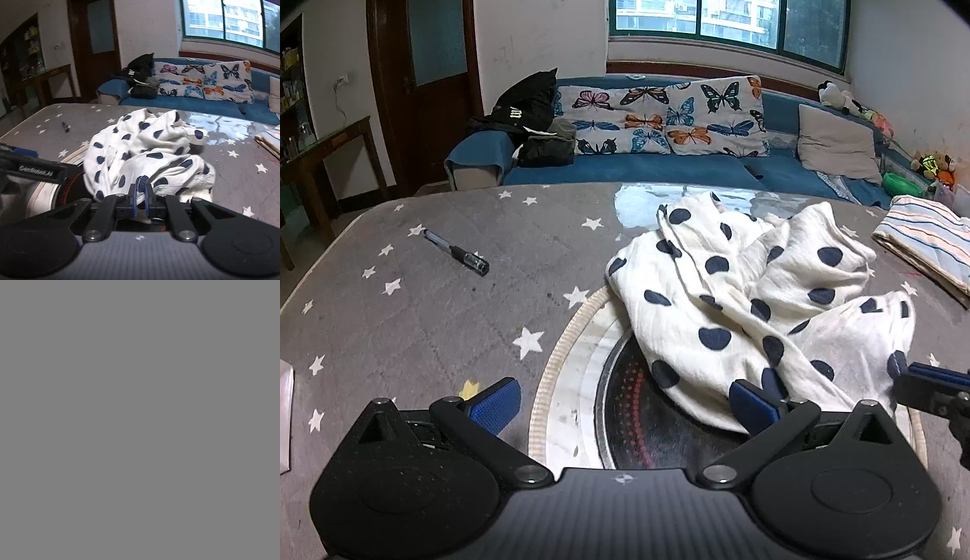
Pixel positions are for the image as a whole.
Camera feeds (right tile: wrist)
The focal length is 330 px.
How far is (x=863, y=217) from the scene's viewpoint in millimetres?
419

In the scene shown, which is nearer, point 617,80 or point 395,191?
point 617,80

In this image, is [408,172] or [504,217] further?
[408,172]

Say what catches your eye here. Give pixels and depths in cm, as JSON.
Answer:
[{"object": "crumpled spotted cloth", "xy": [754, 296], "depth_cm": 22.7}, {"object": "starry table", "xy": [418, 310], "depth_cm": 26.1}]

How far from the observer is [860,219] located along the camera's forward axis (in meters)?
0.411

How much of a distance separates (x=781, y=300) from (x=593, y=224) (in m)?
0.229

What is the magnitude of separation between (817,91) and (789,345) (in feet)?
8.157

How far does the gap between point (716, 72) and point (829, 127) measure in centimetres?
85.7

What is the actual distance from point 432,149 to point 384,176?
46.6cm

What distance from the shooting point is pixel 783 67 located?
1.911 metres

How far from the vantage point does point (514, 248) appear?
332 millimetres

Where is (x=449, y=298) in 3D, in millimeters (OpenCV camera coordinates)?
(-164, 15, 272)

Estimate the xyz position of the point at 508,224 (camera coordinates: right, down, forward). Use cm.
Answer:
(-14.1, -6.9, 37.1)

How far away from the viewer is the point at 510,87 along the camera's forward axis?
1.529 metres

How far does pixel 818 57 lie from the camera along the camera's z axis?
1897mm

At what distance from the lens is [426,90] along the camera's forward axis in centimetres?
172.1

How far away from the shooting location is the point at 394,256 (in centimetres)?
33.0

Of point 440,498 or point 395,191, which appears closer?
point 440,498
